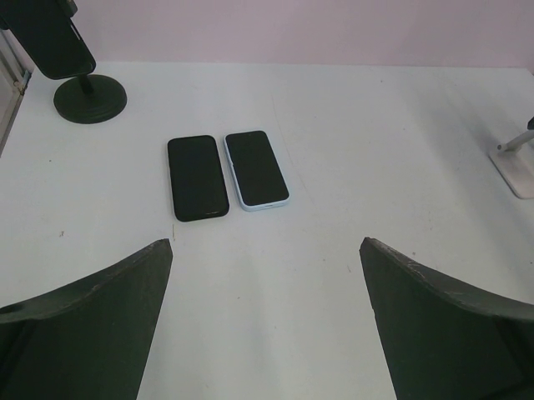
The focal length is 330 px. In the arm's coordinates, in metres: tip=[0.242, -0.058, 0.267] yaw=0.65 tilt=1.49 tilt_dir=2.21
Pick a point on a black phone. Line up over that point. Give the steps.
Black phone: at (39, 24)
Going straight down, the gripper lands at: (242, 350)
Gap right in the image ≈ -0.265 m
Gap up in the image ≈ 0.331 m
Image right, in the arm's axes = (cos(yaw), sin(yaw)) = (cos(0.65), sin(0.65)) = (0.796, 0.605)
Image up, in the arm's axes = (-sin(yaw), cos(yaw)) = (-0.605, 0.796)
Move = gap right × image right + gap up × image up = -0.265 × (0.796, 0.605) + 0.331 × (-0.605, 0.796) = (-0.411, 0.103) m
Goal = tip + move = (0.242, -0.058) + (-0.411, 0.103) = (-0.169, 0.045) m
Distance to move = √((-0.411)² + 0.103²) = 0.424 m
Already lined up (within 0.02 m)? 0.424 ≥ 0.02, so no
